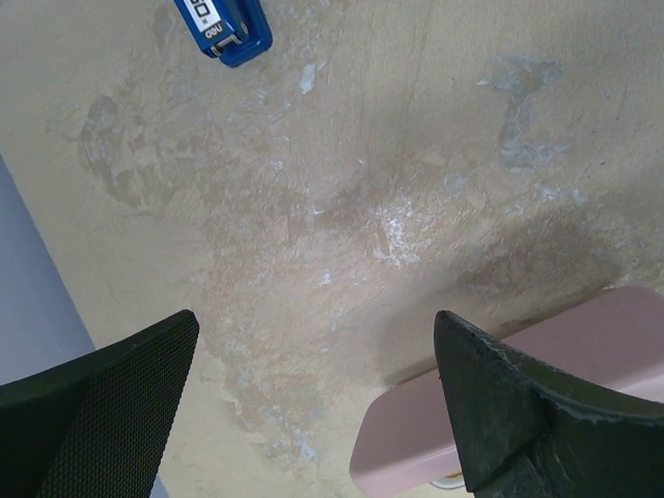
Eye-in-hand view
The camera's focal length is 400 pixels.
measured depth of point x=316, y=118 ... 23 centimeters
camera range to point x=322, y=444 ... 30 centimeters
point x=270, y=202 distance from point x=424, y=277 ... 11 centimeters
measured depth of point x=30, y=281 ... 32 centimeters
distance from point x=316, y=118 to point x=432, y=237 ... 9 centimeters
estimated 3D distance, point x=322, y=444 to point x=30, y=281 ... 26 centimeters
